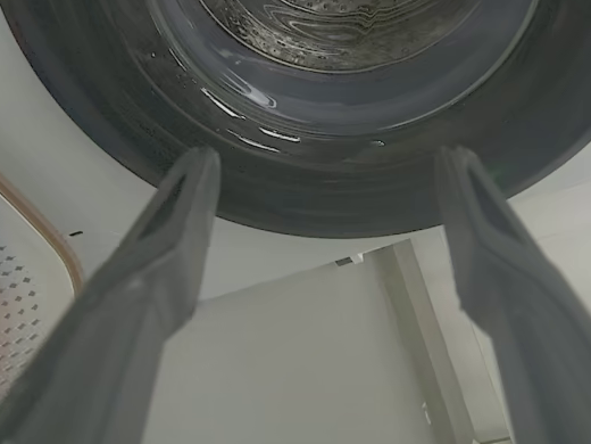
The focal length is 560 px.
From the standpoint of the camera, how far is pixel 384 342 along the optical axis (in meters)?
1.67

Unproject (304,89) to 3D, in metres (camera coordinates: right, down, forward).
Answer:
(0.007, -0.126, 0.525)

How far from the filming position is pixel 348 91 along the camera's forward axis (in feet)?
1.70

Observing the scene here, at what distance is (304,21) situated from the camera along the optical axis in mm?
486

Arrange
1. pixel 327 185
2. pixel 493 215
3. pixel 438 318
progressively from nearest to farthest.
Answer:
pixel 493 215, pixel 327 185, pixel 438 318

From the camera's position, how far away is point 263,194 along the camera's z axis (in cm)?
52.0

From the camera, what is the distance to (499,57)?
43.6 cm

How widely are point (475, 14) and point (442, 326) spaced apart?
1698 mm

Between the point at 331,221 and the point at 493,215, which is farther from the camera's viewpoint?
the point at 331,221

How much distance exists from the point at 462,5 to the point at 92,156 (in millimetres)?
378

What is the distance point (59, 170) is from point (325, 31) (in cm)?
30.4

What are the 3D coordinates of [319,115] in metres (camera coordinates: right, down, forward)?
(0.022, -0.099, 0.518)

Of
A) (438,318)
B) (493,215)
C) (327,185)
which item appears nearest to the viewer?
(493,215)

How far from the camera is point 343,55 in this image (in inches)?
19.87

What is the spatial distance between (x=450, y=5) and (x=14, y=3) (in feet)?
1.13

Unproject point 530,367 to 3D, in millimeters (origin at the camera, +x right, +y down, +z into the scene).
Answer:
(28, 17, 67)

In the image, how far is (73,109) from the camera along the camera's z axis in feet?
1.55

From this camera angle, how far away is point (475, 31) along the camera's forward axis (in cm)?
44.4

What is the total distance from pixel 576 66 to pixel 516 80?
46 mm

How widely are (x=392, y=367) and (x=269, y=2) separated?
4.515 feet

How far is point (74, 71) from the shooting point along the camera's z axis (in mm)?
450
